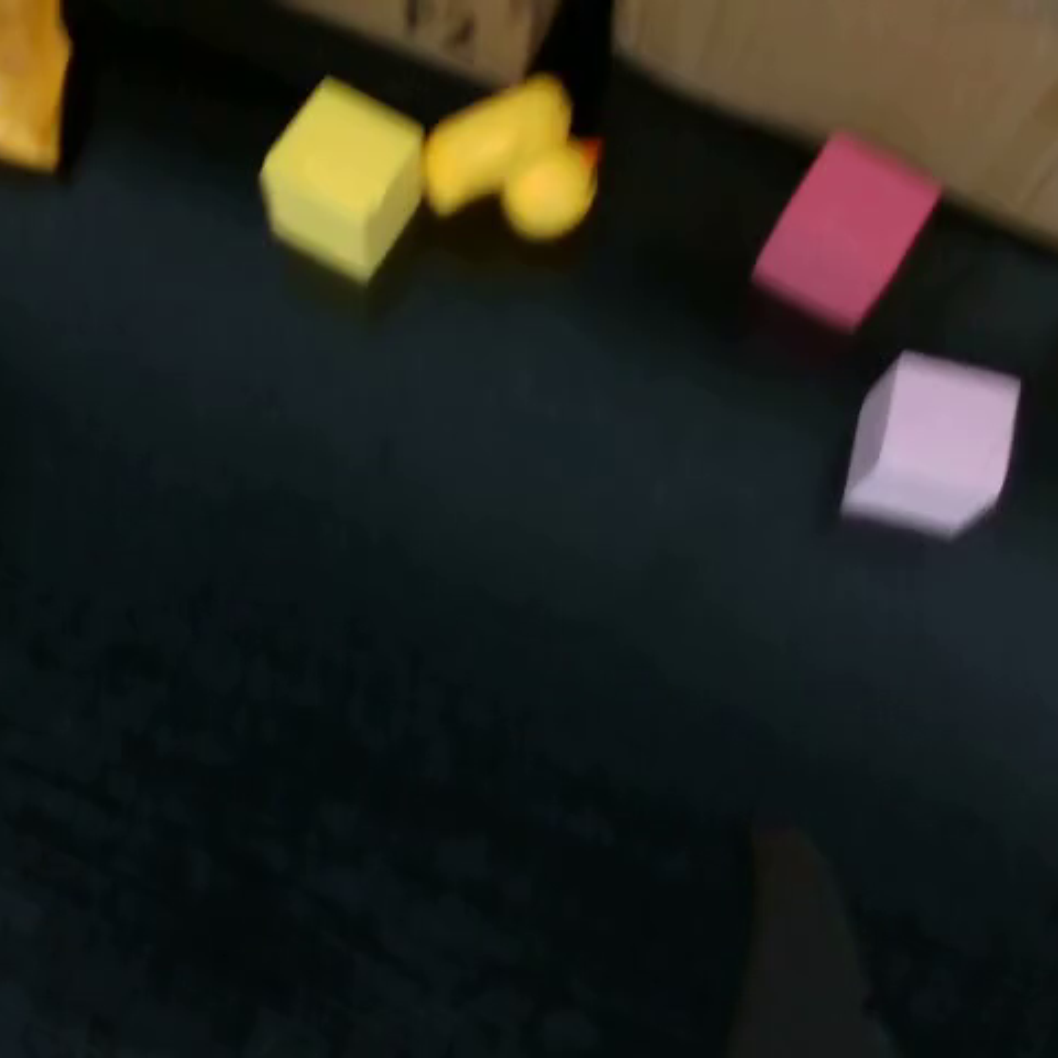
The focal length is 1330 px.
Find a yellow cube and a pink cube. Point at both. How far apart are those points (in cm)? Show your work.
Yellow cube: pixel (340, 177), depth ≈ 42.2 cm
Pink cube: pixel (834, 252), depth ≈ 42.9 cm
Offset in the image plane ≈ 15.8 cm
Depth offset = 42.9 − 42.2 = 0.7 cm
Distance = √(offset in the image plane² + depth offset²) = √(15.8² + 0.7²) = 15.8 cm
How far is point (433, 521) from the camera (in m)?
0.418
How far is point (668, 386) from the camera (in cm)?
44.0
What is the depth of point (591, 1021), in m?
0.374
